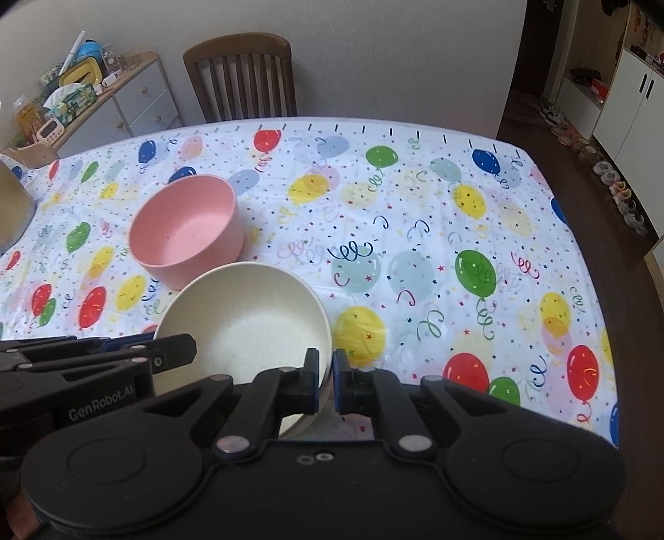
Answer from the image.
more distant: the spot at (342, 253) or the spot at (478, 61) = the spot at (478, 61)
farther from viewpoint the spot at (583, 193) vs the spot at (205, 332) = the spot at (583, 193)
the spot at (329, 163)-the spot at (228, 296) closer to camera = the spot at (228, 296)
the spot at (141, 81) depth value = 75.0 centimetres
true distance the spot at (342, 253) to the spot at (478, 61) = 99.0 centimetres
